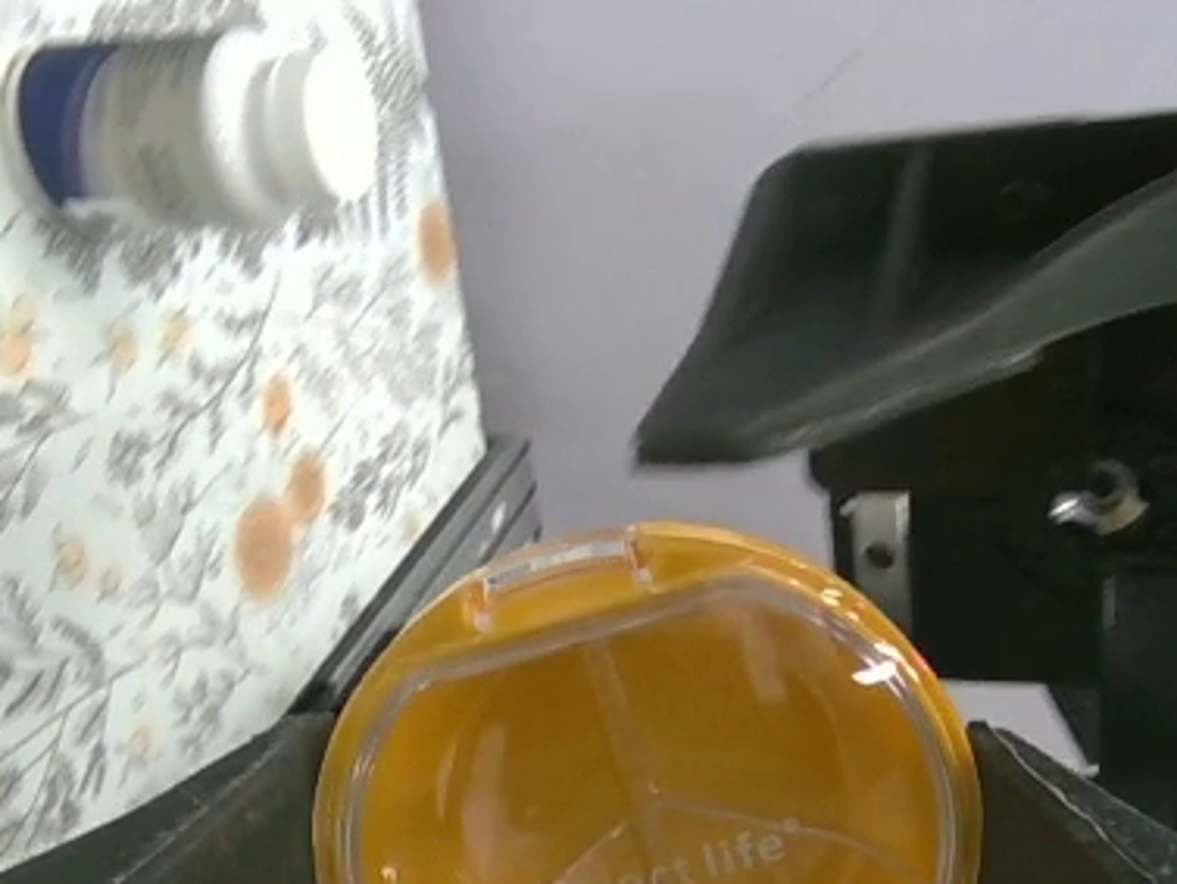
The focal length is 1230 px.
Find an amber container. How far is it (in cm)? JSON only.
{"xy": [647, 819], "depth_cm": 13.5}
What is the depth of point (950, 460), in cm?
21.2
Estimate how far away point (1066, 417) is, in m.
0.204
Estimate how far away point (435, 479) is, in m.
0.617
